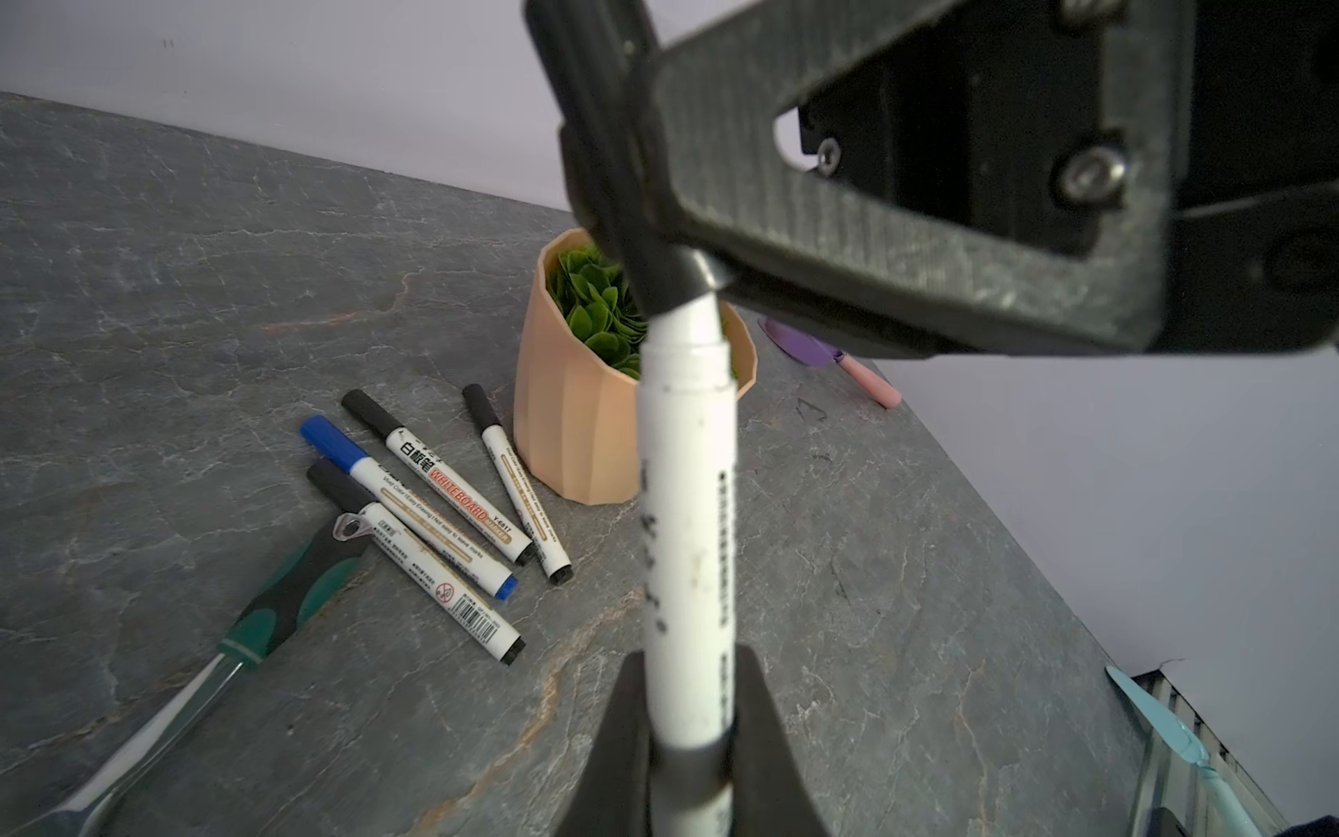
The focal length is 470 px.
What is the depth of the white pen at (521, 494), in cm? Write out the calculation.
Actual span ≈ 13.8 cm
Opposite edges: (467, 386), (565, 581)
Apparent span = √((565 − 467)² + (581 − 386)²) = 218 px
Depth = focal length × actual span ÷ apparent span = 470 × 13.8 ÷ 218 = 29.8 cm
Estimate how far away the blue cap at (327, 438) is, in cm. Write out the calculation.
Actual span ≈ 3.4 cm
Opposite edges: (307, 420), (355, 463)
Apparent span = √((355 − 307)² + (463 − 420)²) = 64 px
Depth = focal length × actual span ÷ apparent span = 470 × 3.4 ÷ 64 = 25.0 cm
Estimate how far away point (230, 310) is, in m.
0.279
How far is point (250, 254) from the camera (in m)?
0.308
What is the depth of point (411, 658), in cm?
22.0
